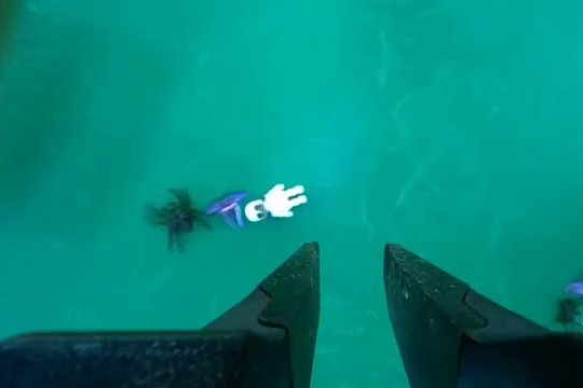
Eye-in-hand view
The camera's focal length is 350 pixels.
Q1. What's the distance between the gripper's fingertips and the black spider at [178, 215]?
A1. About 12.2 centimeters.

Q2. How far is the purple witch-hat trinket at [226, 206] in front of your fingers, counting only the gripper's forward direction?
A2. About 8.8 centimeters.

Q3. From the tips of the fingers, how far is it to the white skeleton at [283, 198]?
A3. About 9.9 centimeters.

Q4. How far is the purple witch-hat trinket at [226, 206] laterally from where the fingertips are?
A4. Left: 6.5 centimeters.

